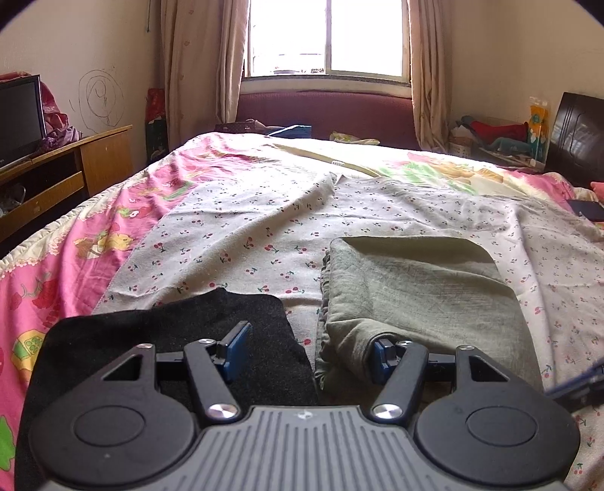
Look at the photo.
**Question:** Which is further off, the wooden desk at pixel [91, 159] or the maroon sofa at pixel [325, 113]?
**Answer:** Looks like the maroon sofa.

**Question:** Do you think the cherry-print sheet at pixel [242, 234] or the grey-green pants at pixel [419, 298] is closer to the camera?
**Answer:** Closer: the grey-green pants

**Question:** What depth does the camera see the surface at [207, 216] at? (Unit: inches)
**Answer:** Roughly 16 inches.

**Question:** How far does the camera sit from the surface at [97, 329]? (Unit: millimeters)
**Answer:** The depth is 159 millimeters.

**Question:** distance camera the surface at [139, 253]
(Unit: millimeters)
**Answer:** Around 316 millimeters.

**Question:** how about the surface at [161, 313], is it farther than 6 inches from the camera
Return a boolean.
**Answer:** True

